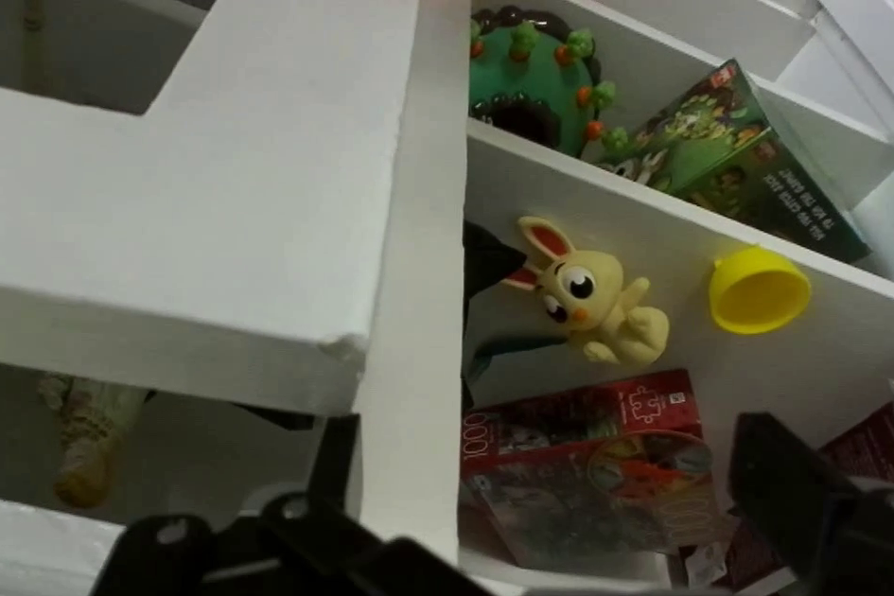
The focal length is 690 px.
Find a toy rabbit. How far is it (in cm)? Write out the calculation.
Pixel: (618, 329)
Edge pixels: (563, 325), (612, 256)
Size in pixels = sqrt((612 - 563)^2 + (325 - 256)^2) = 85 px
Real size: about 5.5 cm
Distance = focal length * real size / size in pixels = 690 * 5.5 / 85 = 44.6 cm
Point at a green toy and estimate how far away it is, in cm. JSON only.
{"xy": [542, 96], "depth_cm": 62.6}
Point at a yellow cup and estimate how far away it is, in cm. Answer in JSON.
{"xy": [757, 285], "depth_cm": 45.2}
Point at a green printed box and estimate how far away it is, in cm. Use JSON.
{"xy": [706, 152], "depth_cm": 61.4}
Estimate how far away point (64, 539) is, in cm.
16.5
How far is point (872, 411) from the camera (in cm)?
56.9
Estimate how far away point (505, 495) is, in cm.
61.3
